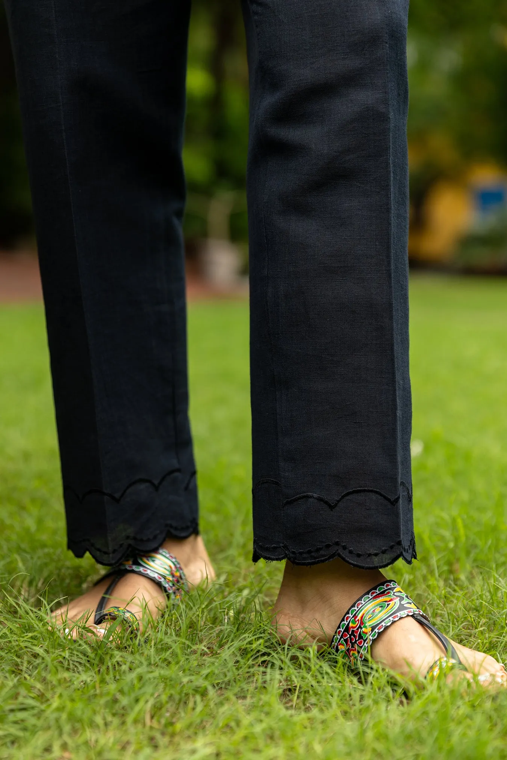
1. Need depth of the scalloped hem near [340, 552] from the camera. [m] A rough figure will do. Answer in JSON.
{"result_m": 1.2}
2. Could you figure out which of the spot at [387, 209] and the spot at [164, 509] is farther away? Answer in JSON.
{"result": "spot at [164, 509]"}
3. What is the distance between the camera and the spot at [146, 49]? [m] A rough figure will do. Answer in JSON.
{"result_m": 1.4}
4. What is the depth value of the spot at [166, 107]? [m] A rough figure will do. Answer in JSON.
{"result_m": 1.4}
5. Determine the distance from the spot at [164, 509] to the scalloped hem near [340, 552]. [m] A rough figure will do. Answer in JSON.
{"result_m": 0.3}
